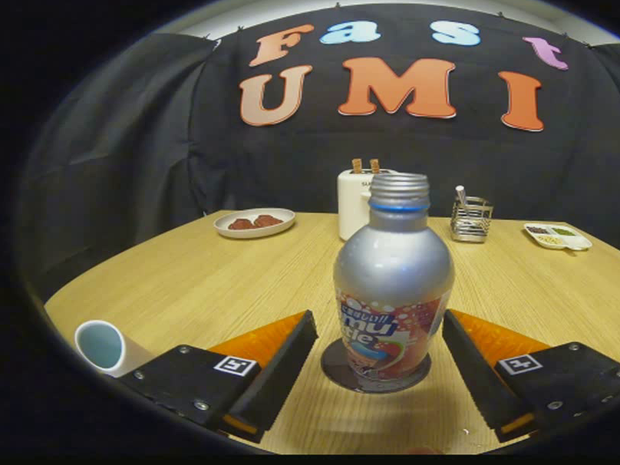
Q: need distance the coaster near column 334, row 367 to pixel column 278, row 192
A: The distance is about 0.834 meters.
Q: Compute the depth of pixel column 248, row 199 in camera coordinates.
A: I'd estimate 1.019 meters.
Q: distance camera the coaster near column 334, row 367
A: About 0.190 meters.
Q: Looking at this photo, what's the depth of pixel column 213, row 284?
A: Around 0.380 meters.
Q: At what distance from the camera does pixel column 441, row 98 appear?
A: About 0.598 meters from the camera.
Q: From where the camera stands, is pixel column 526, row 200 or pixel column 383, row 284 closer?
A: Should be pixel column 383, row 284.
